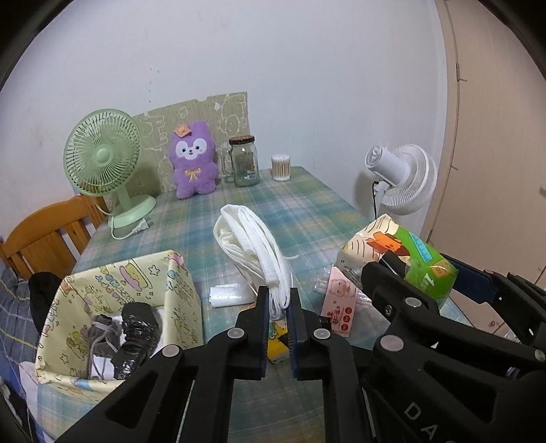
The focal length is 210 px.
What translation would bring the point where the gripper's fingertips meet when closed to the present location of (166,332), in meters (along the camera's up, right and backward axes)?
(-0.038, -0.084, -0.005)

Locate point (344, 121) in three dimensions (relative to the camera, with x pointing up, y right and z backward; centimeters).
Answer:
(44.0, 25.8, -66.6)

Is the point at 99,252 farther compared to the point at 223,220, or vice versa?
the point at 99,252

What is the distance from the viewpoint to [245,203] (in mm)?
503

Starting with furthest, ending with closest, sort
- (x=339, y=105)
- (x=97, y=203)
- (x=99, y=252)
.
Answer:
1. (x=339, y=105)
2. (x=97, y=203)
3. (x=99, y=252)

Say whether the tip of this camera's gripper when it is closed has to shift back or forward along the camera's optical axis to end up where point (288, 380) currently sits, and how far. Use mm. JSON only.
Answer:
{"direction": "forward", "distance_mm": 55}

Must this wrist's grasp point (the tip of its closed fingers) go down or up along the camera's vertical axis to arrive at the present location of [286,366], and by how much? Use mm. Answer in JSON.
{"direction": "down", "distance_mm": 105}

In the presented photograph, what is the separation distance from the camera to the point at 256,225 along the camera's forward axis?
0.117 metres

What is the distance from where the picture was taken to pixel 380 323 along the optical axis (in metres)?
0.228

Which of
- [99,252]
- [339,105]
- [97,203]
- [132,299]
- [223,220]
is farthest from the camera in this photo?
[339,105]

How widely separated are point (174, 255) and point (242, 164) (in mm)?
406

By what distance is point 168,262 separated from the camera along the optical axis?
21.6cm

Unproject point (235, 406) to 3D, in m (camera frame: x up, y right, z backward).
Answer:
(-0.172, -0.040, -0.161)

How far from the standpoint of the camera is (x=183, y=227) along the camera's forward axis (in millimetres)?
438

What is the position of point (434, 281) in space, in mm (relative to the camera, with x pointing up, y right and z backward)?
(-26, 96, -98)

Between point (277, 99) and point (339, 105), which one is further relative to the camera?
point (339, 105)

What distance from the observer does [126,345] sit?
0.176 m

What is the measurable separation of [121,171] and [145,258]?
1.116 ft

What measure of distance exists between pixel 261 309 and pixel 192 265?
28.0cm

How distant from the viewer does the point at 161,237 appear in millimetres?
413

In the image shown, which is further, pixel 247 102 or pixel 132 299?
pixel 247 102

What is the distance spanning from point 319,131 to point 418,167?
38.2 centimetres

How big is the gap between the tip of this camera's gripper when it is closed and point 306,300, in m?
0.154

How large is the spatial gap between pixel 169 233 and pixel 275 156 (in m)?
0.369

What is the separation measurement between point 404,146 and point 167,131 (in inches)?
33.75

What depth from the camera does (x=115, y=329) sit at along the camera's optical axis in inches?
7.96

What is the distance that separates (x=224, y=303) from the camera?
0.864ft
